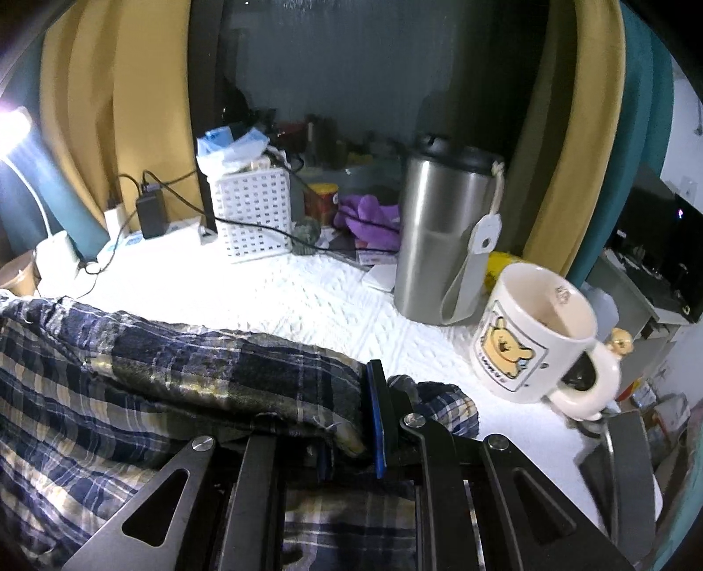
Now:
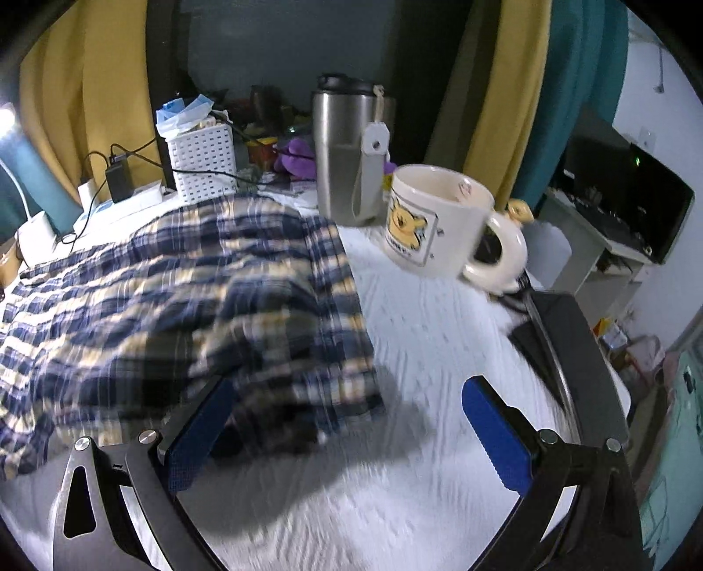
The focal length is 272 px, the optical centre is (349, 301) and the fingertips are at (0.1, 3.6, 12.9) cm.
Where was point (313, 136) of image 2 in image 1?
[403, 213]
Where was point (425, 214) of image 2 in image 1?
[534, 345]
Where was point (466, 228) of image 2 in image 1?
[567, 358]
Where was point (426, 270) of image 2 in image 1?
[515, 396]
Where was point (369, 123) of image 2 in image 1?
[482, 213]
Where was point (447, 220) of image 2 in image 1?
[556, 354]
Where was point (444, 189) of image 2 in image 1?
[541, 295]
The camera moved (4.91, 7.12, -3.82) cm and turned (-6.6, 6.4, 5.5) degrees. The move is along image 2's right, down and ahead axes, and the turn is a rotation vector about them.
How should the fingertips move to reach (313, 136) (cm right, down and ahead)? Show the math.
Same point in image 1: (403, 213)
Lens distortion: too large to triangulate
Depth ≈ 24.5 cm
Right of the camera ≈ -3.7 cm
Down from the camera ≈ -17.2 cm
Offset = (right, down, depth) − fingertips = (-3.7, -17.2, 24.5) − (0.1, 3.6, 12.9) = (-3.8, -20.8, 11.6) cm
Is that point where the fingertips would close? no
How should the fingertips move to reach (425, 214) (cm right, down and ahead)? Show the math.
Same point in image 1: (534, 345)
Lens distortion: too large to triangulate
Depth ≈ 20.5 cm
Right of the camera ≈ 6.1 cm
Down from the camera ≈ -7.0 cm
Offset = (right, down, depth) − fingertips = (6.1, -7.0, 20.5) − (0.1, 3.6, 12.9) = (6.0, -10.6, 7.6) cm
Is that point where the fingertips would close? no
